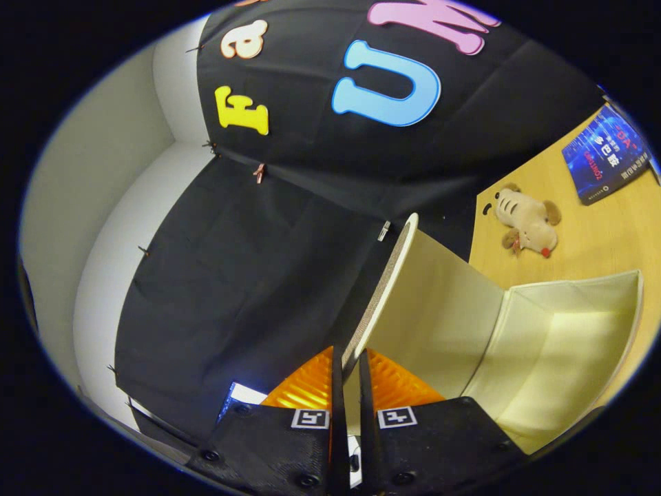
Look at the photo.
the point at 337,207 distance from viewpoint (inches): 43.5
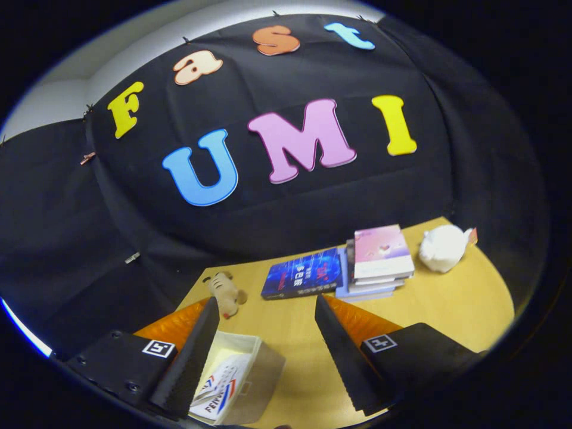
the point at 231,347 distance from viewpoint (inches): 14.3
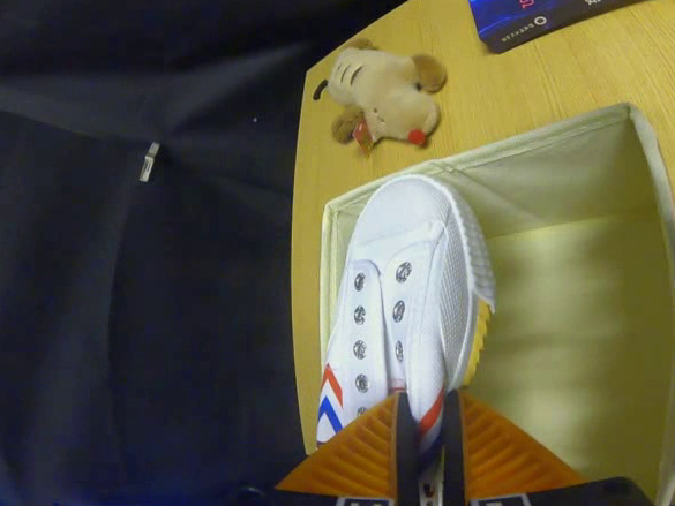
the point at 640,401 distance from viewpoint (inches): 7.7
